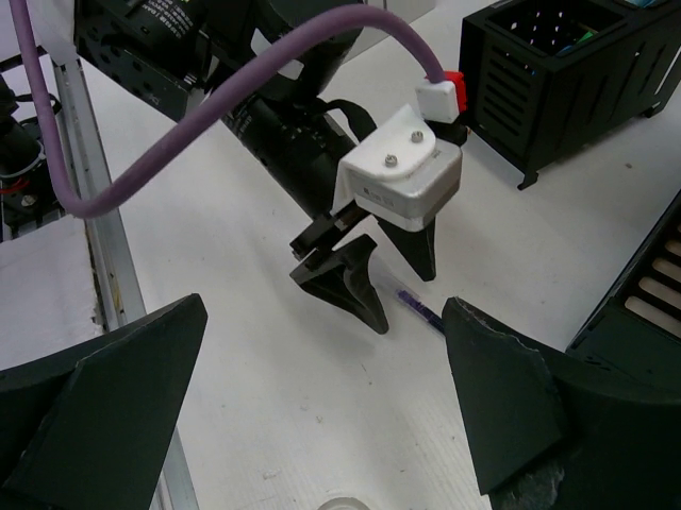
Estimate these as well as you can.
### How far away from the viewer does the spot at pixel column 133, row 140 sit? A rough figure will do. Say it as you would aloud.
Five hundred fifty millimetres

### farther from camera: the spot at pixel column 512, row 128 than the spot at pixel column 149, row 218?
No

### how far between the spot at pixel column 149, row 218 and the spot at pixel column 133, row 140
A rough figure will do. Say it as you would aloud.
One hundred fifty-one millimetres

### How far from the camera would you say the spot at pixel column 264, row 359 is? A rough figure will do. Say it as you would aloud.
Three hundred fifty-five millimetres

